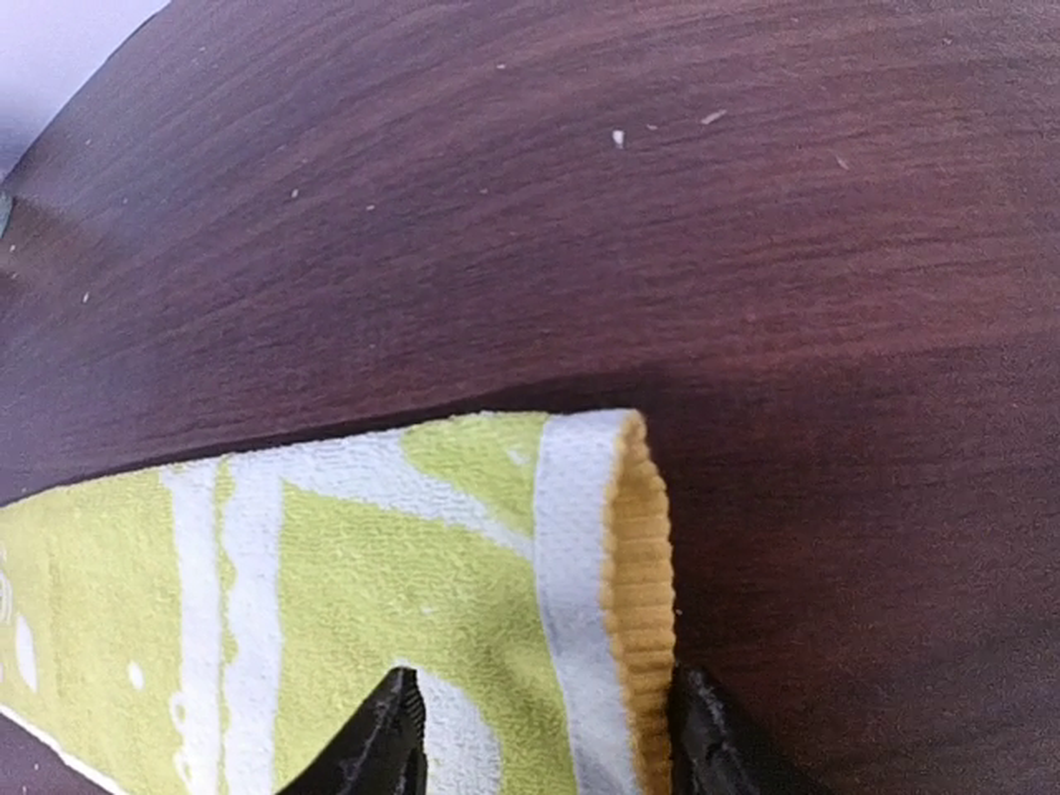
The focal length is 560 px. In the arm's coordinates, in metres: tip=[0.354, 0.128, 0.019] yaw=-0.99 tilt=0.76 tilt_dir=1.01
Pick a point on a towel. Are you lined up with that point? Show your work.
Towel: at (204, 613)
Spot straight below the gripper: (547, 694)
Error right in the image ~ -0.101 m
Error up in the image ~ 0.005 m
Image right, in the arm's axes = (cos(yaw), sin(yaw)) = (cos(-0.99), sin(-0.99)) = (0.549, -0.836)
Image up, in the arm's axes = (-sin(yaw), cos(yaw)) = (0.836, 0.549)
Move = error right * image right + error up * image up = -0.101 * (0.549, -0.836) + 0.005 * (0.836, 0.549) = (-0.051, 0.087) m
New position = tip + move = (0.354, 0.128) + (-0.051, 0.087) = (0.303, 0.215) m
Distance to move = sqrt((-0.051)**2 + 0.087**2) = 0.101 m
Lined up (within 0.02 m)? 0.101 >= 0.02, so no
